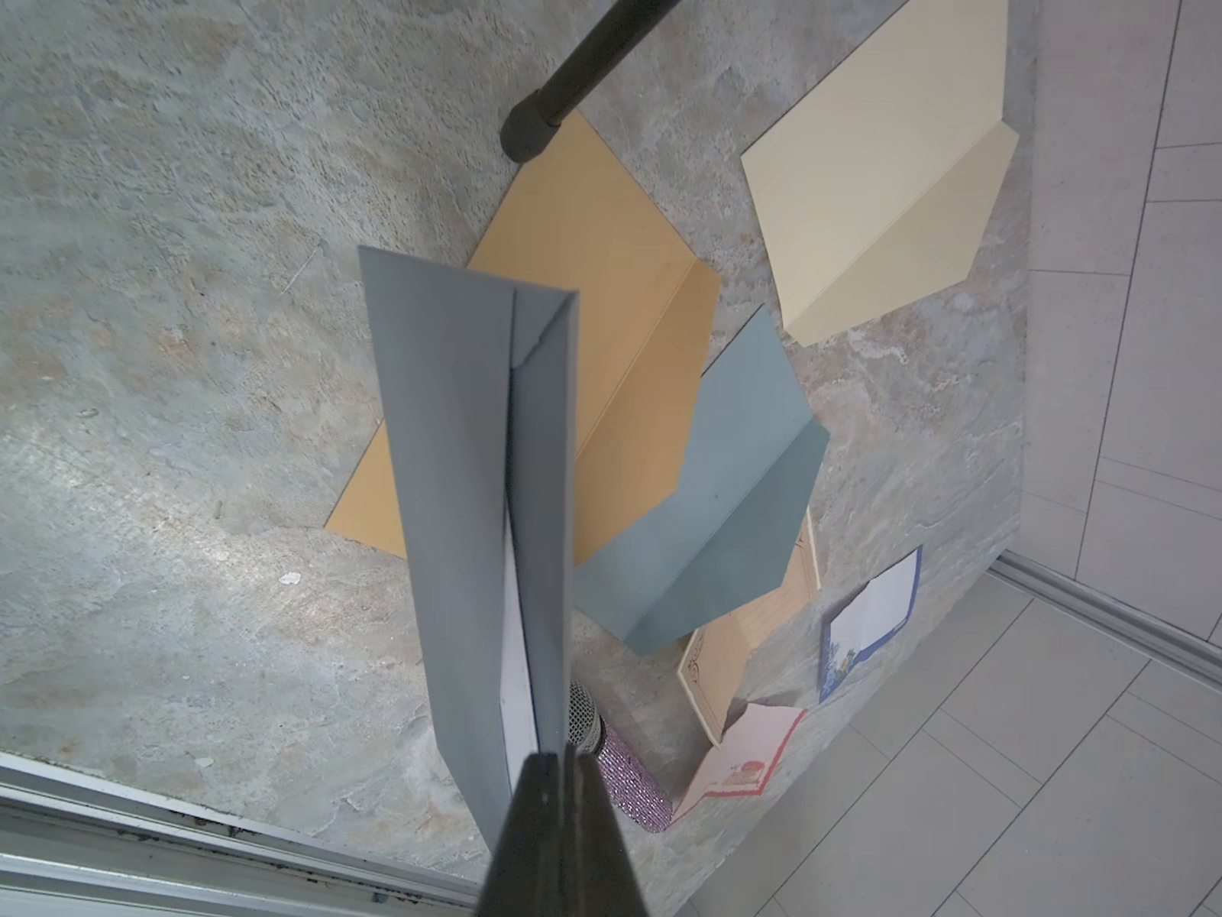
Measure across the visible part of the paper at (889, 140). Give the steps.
Physical size ≈ 18.2 cm
Endpoints: (864, 42), (928, 293)
Size in the image = √((928 − 864)² + (293 − 42)²) = 259 px
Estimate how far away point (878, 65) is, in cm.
29.3
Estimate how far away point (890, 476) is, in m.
0.48
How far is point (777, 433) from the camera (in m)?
0.38
